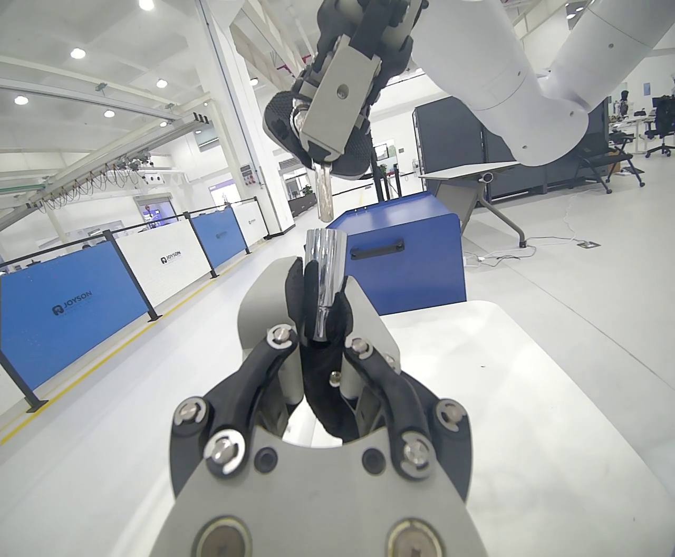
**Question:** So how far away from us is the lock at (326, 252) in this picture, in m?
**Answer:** 0.1 m.

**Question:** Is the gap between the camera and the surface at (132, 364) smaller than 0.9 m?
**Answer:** No.

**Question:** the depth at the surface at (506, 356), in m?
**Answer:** 0.4 m.

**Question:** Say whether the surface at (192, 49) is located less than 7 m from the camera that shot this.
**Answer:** Yes.

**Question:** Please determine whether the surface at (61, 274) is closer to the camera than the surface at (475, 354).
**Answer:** No.

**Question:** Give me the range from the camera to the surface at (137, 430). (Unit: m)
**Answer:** 1.4 m.

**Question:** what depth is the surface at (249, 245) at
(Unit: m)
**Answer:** 6.1 m.

